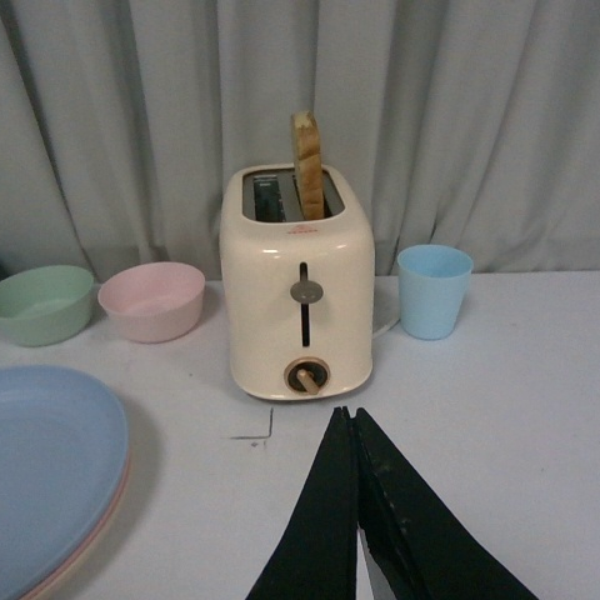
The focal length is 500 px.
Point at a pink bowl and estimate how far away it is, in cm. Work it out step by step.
Pixel: (151, 300)
Edge pixels: (99, 302), (201, 302)
Apparent size = 201 - 99 = 102 px
Real size: about 11.4 cm
Depth = focal length * real size / apparent size = 500 * 11.4 / 102 = 55.9 cm
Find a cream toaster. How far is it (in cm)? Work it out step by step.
Pixel: (298, 275)
Edge pixels: (223, 286), (373, 277)
Apparent size = sqrt((373 - 223)^2 + (286 - 277)^2) = 150 px
Real size: about 12.5 cm
Depth = focal length * real size / apparent size = 500 * 12.5 / 150 = 41.7 cm
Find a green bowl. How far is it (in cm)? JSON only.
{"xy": [45, 293], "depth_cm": 61.9}
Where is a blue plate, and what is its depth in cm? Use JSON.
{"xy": [6, 459], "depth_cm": 41.0}
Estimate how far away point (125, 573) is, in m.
0.328
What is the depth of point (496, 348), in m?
0.534
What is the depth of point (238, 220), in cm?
42.0
